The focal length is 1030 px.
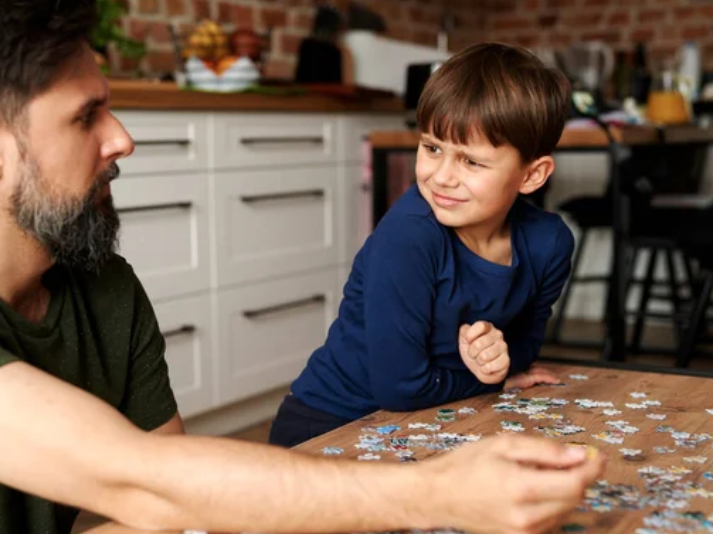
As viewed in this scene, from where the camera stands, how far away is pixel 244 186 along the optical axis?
11.9 feet

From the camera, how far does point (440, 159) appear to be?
1.60 meters

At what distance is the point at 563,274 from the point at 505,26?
4.88m

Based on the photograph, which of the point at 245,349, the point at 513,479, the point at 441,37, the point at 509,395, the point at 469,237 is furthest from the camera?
the point at 441,37

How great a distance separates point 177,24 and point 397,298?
3064 mm

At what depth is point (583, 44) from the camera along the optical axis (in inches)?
205

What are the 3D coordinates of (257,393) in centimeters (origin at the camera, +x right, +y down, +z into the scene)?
(-36, 46, 376)

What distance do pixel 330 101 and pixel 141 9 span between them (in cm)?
84

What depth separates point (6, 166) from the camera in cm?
115

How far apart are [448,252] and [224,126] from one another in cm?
211

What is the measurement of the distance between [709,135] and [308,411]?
3.39 metres

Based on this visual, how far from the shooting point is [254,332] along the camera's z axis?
12.3 ft

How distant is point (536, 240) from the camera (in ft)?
5.61

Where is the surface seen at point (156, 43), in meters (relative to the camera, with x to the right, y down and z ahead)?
(-0.81, -0.90, 4.15)

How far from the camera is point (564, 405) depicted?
1299 mm

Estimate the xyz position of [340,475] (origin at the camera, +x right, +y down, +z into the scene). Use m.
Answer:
(-0.01, 0.18, 0.90)

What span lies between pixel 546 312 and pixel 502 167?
279 mm

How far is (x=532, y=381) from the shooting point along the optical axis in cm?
144

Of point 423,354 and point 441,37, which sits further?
point 441,37

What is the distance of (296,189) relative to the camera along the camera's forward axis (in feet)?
12.8

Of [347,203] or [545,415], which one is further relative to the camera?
[347,203]

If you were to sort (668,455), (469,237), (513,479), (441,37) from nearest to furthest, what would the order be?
1. (513,479)
2. (668,455)
3. (469,237)
4. (441,37)
